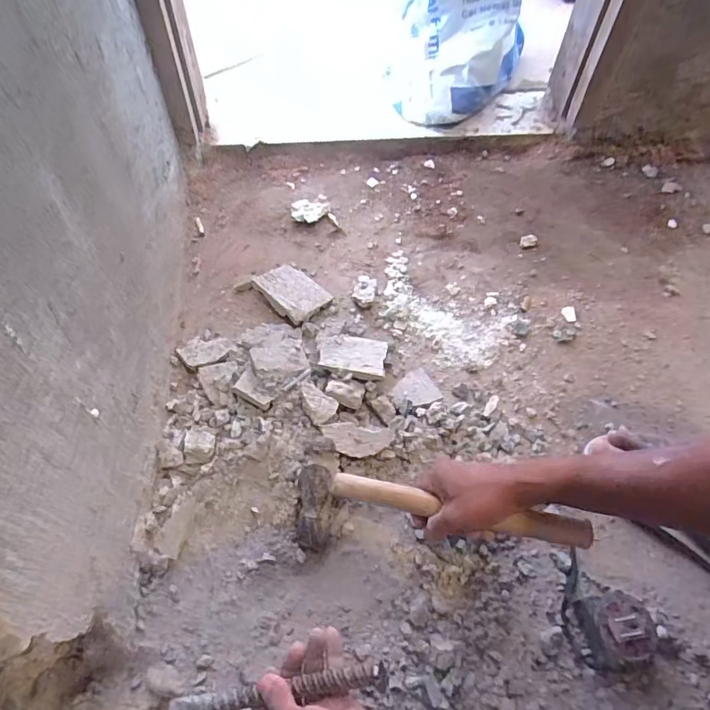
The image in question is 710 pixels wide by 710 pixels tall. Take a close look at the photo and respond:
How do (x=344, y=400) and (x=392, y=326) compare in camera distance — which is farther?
(x=392, y=326)

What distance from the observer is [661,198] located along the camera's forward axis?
92.8 centimetres

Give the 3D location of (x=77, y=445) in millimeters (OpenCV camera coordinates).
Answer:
(-237, 77, 418)

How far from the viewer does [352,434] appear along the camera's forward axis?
596 millimetres

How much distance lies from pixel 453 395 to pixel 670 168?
2.337 ft

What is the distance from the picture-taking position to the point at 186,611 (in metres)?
0.527

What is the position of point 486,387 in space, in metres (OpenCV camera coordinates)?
(0.183, 0.046, 0.681)

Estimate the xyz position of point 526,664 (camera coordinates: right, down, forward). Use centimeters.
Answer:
(17.5, 31.6, 50.0)

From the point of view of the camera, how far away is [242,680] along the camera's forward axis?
0.494 m

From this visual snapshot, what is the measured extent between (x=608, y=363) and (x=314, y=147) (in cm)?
66.2

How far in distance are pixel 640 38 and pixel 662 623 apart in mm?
874

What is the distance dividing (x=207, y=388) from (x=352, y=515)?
0.249 metres

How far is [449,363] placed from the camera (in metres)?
0.703

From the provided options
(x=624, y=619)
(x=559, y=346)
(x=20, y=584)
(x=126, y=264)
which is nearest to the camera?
(x=20, y=584)

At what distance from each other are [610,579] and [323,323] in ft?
1.583

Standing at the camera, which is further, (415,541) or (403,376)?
(403,376)

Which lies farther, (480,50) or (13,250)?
(480,50)

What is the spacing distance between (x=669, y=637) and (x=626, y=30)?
885 millimetres

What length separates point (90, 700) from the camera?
1.518 ft

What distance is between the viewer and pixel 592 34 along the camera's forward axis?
822 millimetres

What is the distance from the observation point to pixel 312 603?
53.6 centimetres

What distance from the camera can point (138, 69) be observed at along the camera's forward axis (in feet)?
2.216

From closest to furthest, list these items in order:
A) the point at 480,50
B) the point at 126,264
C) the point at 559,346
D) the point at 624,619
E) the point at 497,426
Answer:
the point at 624,619
the point at 126,264
the point at 497,426
the point at 559,346
the point at 480,50
